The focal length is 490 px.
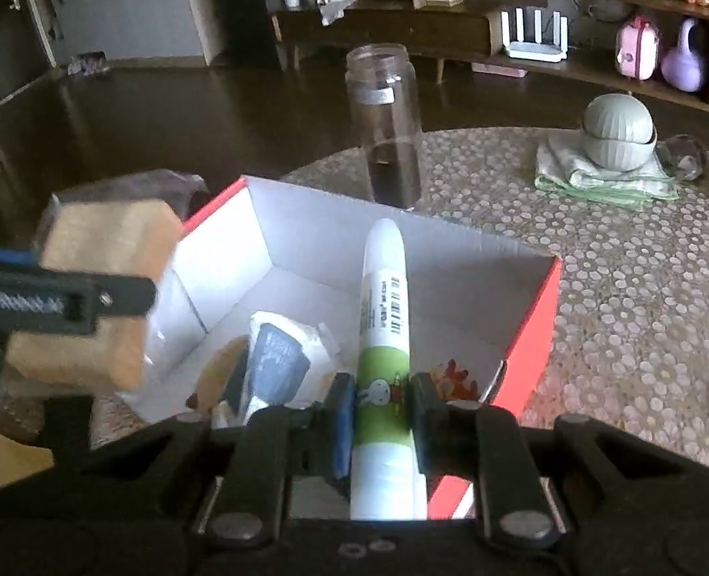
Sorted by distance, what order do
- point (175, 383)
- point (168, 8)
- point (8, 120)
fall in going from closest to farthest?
point (175, 383) < point (168, 8) < point (8, 120)

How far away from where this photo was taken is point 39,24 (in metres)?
3.653

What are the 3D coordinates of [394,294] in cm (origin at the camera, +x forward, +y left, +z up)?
(16.8, -1.4, -0.2)

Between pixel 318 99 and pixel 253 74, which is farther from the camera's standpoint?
pixel 253 74

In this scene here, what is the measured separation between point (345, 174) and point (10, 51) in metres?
5.063

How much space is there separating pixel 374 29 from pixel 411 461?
2185mm

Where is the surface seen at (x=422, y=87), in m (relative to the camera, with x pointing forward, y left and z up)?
(1.957, -0.282, 0.850)

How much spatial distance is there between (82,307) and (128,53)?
402.6 cm

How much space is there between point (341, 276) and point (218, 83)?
255.3 cm

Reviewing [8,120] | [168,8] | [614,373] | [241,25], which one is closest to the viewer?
[614,373]

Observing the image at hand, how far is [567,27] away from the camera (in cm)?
160.9

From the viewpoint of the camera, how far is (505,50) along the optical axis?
1.731 meters

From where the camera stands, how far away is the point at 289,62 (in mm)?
2402

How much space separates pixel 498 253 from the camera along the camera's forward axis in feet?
1.019

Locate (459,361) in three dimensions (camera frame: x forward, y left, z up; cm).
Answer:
(36.9, -8.0, -5.7)

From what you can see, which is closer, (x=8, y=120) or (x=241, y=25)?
(x=241, y=25)

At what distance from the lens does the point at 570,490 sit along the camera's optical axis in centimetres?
7.4

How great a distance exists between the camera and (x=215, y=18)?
8.619ft

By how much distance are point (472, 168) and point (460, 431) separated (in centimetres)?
51.7

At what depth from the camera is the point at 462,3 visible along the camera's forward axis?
171.6 centimetres

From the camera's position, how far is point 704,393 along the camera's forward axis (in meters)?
0.302

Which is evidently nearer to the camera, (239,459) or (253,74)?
(239,459)

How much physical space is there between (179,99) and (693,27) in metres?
2.533
